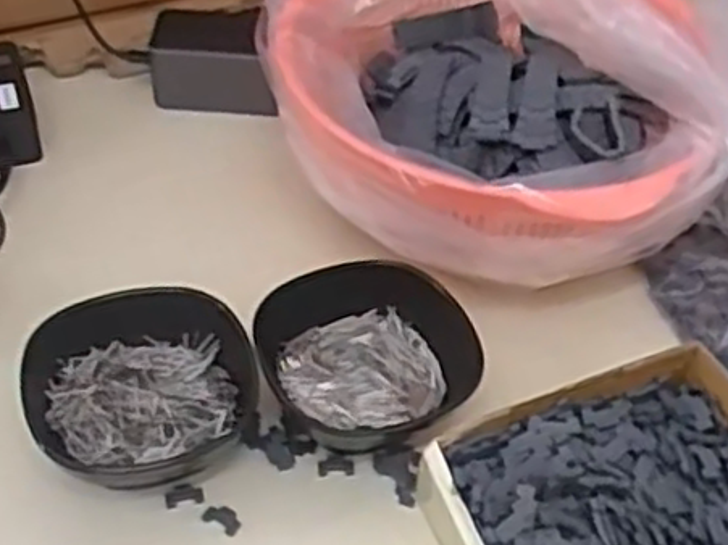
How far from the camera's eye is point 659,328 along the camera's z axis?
0.60 meters

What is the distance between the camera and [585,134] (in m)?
0.58

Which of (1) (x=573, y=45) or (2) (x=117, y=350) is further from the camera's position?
(1) (x=573, y=45)

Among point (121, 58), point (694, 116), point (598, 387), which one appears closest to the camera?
point (598, 387)

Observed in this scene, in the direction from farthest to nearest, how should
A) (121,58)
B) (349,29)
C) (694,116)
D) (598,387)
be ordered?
(121,58), (349,29), (694,116), (598,387)

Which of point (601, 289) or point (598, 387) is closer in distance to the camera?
point (598, 387)

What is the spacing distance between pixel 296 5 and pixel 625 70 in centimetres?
19.6

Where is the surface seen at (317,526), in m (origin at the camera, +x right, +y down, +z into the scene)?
(-0.022, 0.122, 0.495)

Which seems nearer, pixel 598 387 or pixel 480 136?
pixel 598 387

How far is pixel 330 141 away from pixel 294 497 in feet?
0.59

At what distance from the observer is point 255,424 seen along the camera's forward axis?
527 mm

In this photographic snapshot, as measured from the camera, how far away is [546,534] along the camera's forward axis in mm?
465

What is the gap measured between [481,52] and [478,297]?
0.16 m

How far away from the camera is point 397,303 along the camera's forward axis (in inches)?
21.99

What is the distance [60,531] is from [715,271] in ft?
1.26

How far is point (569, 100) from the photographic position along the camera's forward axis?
0.59 metres

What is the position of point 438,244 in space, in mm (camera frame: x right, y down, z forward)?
(40, -15, 550)

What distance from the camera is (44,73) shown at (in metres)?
0.72

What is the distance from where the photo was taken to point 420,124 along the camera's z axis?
60.7 centimetres

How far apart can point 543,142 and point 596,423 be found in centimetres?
16.4

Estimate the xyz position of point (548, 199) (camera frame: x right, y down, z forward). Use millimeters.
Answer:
(89, -35, 499)

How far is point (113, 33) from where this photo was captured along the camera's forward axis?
2.433ft

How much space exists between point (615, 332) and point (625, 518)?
147 mm
